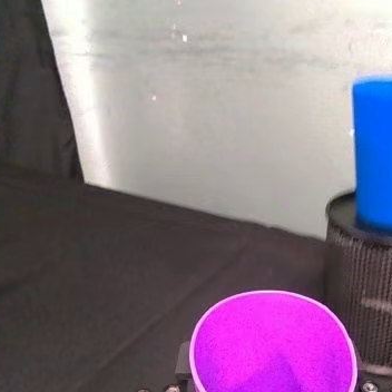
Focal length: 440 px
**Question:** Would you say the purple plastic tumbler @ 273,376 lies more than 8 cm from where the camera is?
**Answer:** yes

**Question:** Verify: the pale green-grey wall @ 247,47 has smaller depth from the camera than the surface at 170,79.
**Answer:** yes

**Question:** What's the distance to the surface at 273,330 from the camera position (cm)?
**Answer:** Roughly 15.8 cm from the viewpoint.

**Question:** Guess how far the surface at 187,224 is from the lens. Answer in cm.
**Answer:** 49.7 cm.

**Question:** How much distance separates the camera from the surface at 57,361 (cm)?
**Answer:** About 30.9 cm from the camera.

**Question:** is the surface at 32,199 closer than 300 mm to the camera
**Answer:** no

